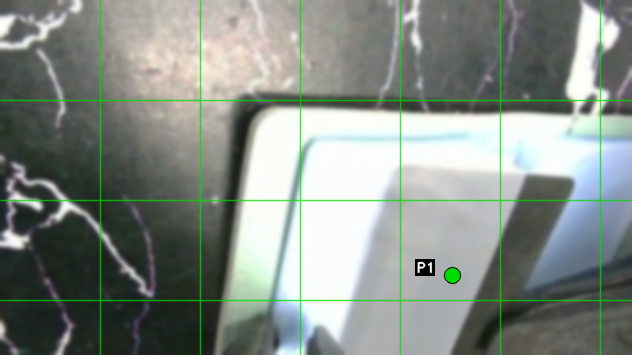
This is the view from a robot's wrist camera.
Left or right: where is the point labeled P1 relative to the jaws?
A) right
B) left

A) right

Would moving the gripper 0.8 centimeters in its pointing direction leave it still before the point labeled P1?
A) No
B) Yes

B) Yes

